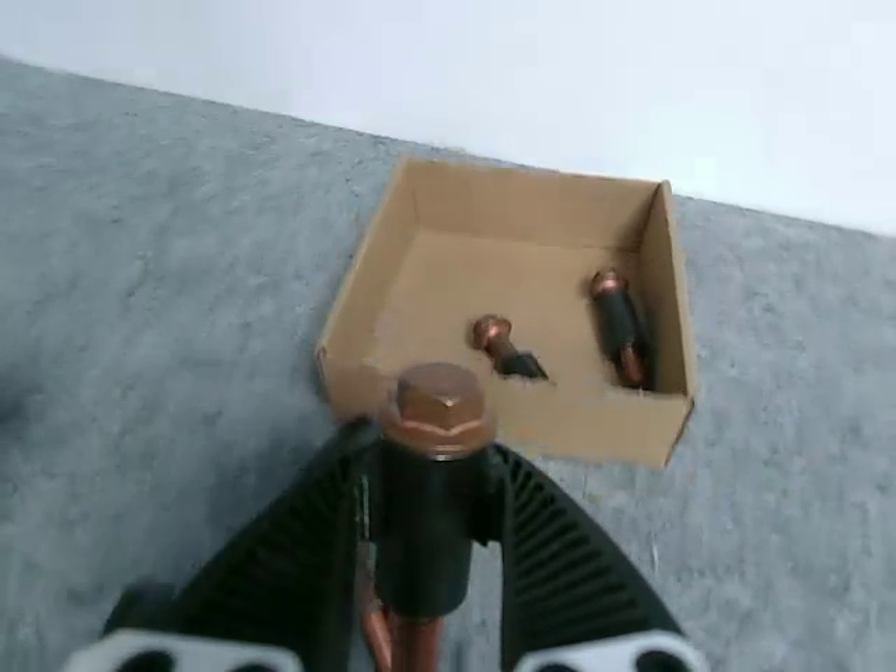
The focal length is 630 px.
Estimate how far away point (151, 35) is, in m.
0.494
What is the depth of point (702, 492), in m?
0.270
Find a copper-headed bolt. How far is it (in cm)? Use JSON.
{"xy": [434, 413], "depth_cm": 11.0}
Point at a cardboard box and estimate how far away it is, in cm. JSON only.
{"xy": [468, 241], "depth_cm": 38.4}
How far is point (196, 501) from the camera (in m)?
0.265
